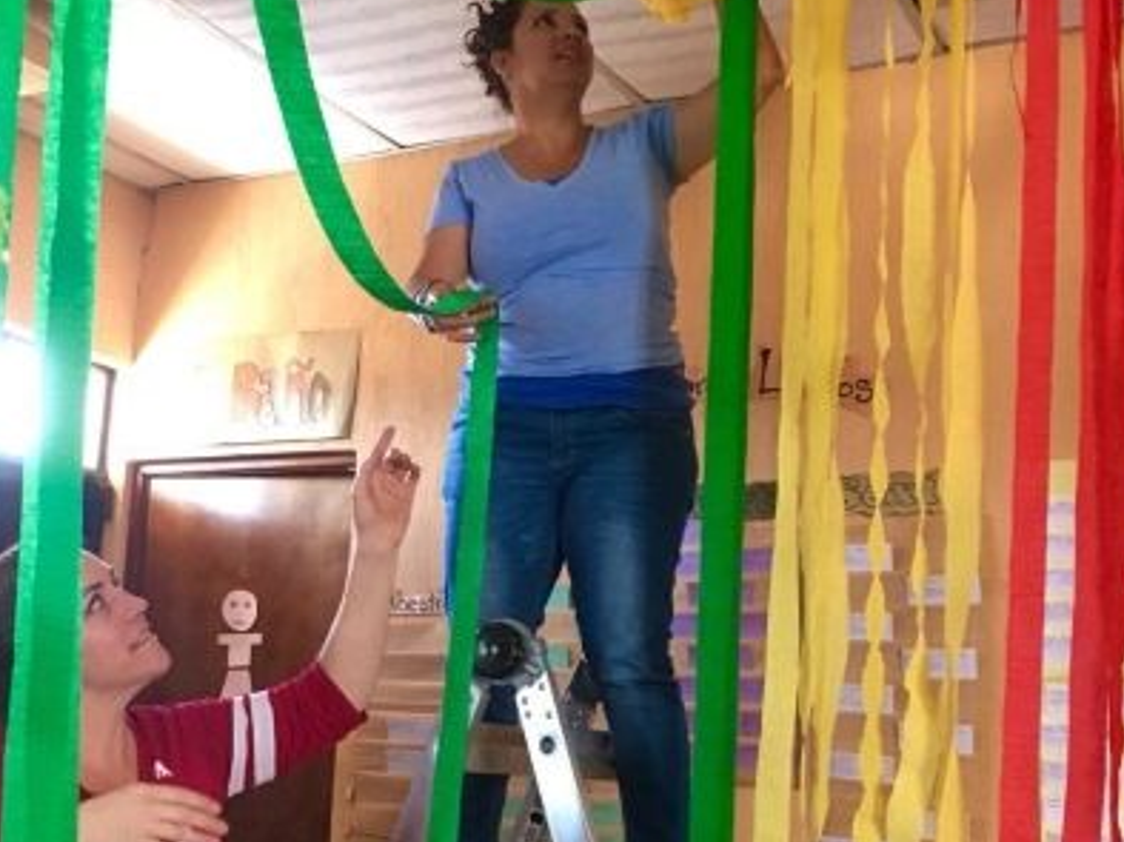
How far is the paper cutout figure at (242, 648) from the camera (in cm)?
321.5
